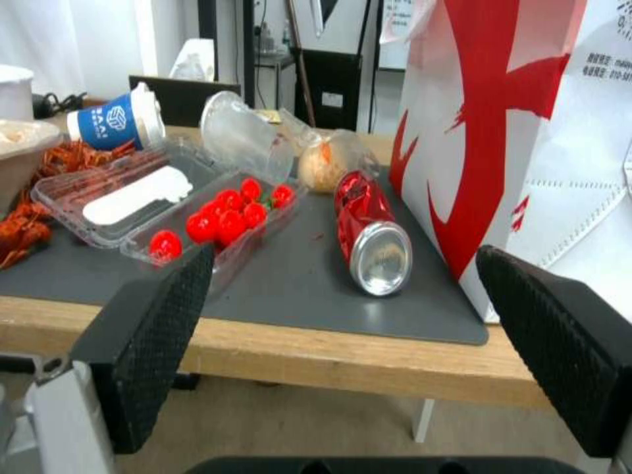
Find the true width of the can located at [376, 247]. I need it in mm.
Approximately 55 millimeters.

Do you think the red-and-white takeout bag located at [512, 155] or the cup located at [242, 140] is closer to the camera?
Closer: the red-and-white takeout bag

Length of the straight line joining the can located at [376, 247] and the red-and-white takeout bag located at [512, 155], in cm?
They're about 11.3 centimeters apart.

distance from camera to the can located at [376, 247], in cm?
It's about 27.0 centimeters away.

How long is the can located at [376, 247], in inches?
I'd put the can located at [376, 247] at 5.3 inches.

